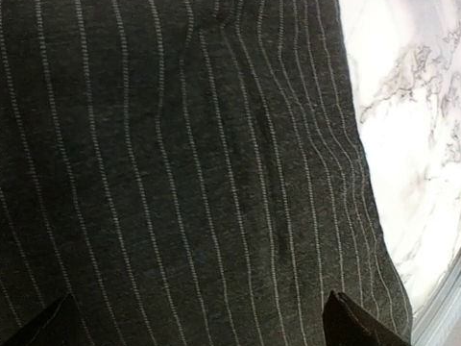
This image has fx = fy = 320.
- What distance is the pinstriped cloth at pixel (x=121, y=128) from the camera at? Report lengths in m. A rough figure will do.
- 0.11 m
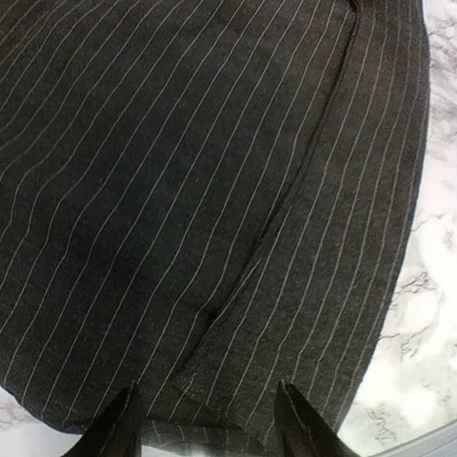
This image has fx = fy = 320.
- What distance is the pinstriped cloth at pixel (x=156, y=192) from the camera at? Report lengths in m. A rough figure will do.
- 0.15 m
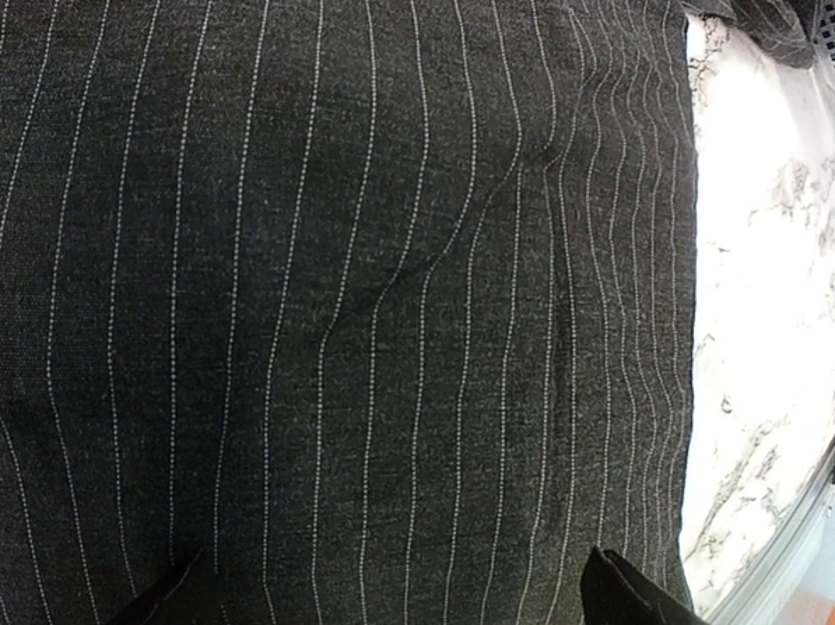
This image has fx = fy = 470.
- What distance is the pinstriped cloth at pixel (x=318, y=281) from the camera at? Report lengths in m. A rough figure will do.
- 0.10 m
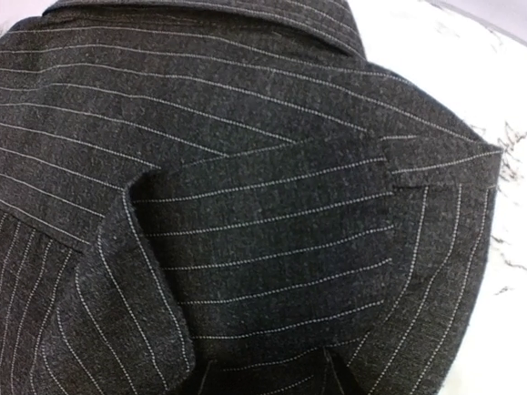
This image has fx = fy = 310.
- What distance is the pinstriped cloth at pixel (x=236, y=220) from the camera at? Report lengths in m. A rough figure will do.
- 0.10 m
